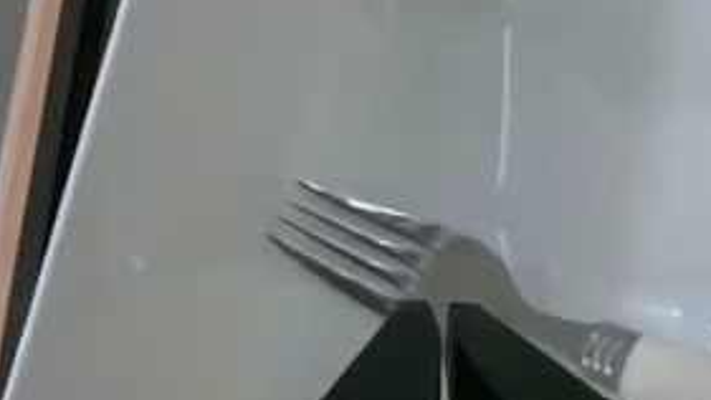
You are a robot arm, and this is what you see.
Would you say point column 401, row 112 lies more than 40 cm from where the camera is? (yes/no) no
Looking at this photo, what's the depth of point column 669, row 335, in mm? about 171 mm
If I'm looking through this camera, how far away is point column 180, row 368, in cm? about 16 cm
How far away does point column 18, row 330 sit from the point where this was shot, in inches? about 8 in
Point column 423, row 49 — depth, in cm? about 19 cm
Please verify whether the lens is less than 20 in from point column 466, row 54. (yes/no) yes
